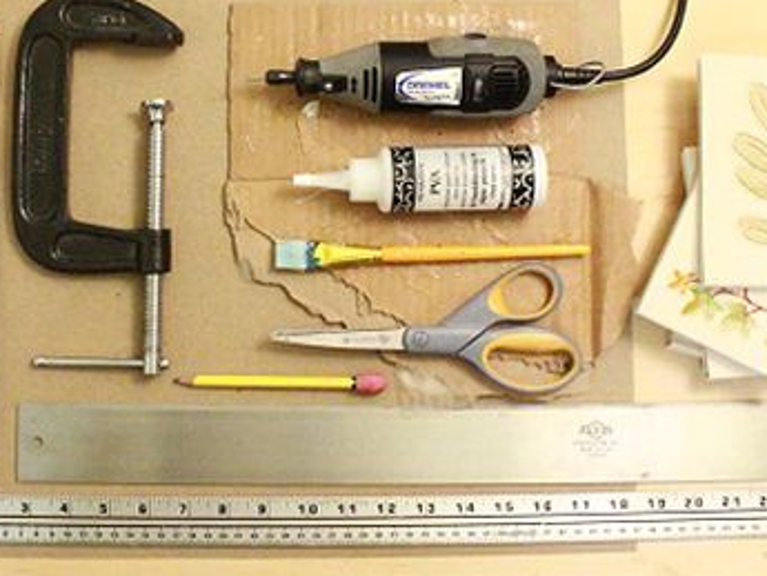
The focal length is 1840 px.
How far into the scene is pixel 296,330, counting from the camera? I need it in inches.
45.4
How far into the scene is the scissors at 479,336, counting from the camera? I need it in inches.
44.8
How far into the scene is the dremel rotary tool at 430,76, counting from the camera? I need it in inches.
44.4
